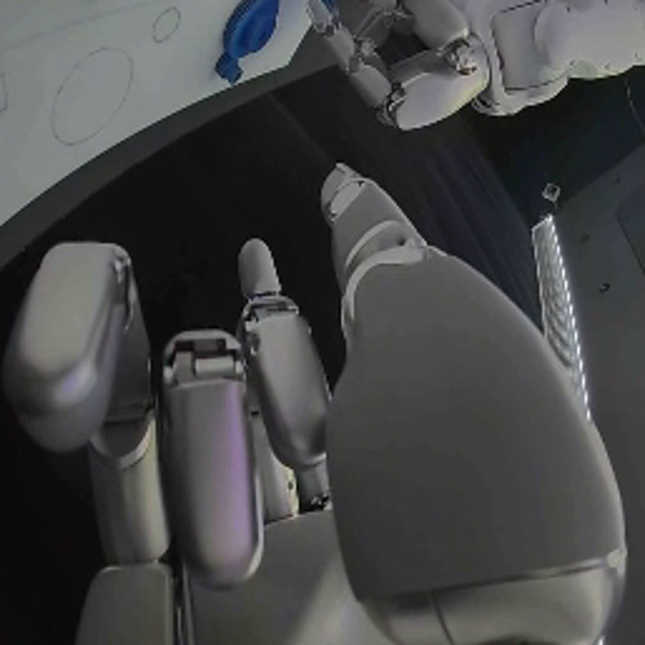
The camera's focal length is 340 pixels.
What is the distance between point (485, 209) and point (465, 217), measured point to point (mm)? About 454 millimeters.
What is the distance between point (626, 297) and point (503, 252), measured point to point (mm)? About 908 millimeters.
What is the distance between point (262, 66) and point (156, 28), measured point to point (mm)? About 212 millimeters.
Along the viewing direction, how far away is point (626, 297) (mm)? About 1646 millimeters.
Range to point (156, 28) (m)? About 0.179 meters.
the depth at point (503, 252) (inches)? About 77.3 inches.
